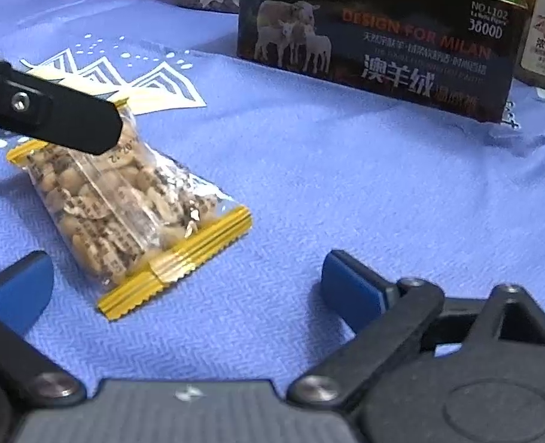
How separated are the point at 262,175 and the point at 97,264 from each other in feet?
0.287

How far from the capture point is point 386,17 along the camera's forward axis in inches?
10.00

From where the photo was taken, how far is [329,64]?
0.291 metres

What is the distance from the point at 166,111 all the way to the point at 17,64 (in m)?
0.134

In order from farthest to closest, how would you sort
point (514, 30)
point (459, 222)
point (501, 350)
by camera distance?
point (514, 30), point (459, 222), point (501, 350)

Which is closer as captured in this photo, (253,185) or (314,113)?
(253,185)

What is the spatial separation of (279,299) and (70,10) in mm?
372

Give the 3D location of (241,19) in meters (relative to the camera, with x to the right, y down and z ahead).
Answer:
(-0.019, -0.147, 0.303)

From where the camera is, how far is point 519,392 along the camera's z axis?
58 mm

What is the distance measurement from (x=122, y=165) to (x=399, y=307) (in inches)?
4.77

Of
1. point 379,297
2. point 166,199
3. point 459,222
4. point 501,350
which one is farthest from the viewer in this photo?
point 459,222

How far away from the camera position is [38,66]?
0.267m

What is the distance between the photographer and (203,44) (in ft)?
1.084

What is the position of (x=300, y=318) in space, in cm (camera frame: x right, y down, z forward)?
(1.0, 3.2, 14.7)

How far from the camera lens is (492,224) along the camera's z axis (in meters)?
0.190

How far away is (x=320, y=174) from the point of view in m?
0.207

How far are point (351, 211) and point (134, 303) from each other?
0.098 metres

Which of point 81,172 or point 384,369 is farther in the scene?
point 81,172

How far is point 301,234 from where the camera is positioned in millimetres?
177

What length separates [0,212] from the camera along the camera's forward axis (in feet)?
0.524

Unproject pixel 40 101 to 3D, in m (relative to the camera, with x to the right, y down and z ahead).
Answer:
(-0.059, -0.030, 0.101)

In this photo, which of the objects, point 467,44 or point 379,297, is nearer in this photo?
point 379,297

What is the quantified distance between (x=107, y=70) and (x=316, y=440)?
28.0 centimetres
